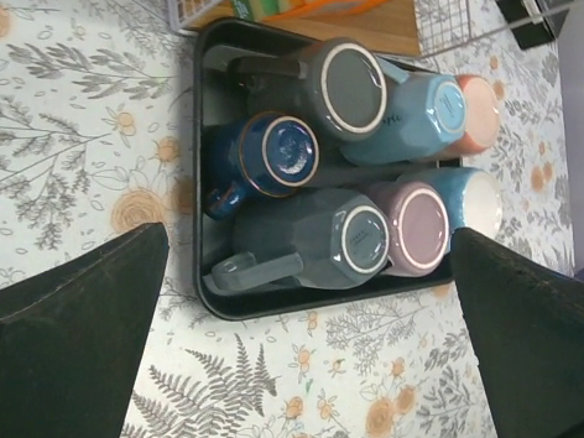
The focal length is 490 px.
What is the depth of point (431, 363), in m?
0.554
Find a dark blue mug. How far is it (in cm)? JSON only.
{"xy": [265, 154], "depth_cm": 33.3}
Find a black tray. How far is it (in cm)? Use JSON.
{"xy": [227, 38], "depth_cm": 40.2}
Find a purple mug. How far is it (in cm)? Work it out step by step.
Position in the image: (413, 208)
Opposite edges: (399, 182), (424, 275)
Size in pixels = √((424 - 399)² + (275 - 182)²) = 96 px
True size ≈ 8.4 cm
Depth = focal length · true size / size in pixels = 490 · 8.4 / 96 = 42.9 cm
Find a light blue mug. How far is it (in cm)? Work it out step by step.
Position in the image: (425, 113)
Opposite edges: (397, 161), (419, 73)
Size in pixels = √((419 - 397)² + (161 - 73)²) = 91 px
True size ≈ 8.2 cm
Depth = focal length · true size / size in pixels = 490 · 8.2 / 91 = 44.2 cm
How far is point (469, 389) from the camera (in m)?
0.598
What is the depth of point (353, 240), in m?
0.335
